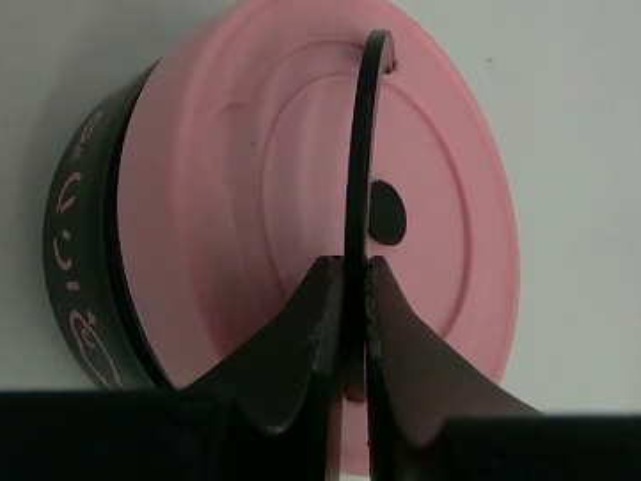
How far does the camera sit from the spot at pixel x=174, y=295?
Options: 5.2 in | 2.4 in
5.2 in
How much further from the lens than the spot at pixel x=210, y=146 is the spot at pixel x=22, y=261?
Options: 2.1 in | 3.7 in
2.1 in
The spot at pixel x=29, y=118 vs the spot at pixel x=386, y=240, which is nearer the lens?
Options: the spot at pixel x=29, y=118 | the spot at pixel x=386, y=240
the spot at pixel x=386, y=240
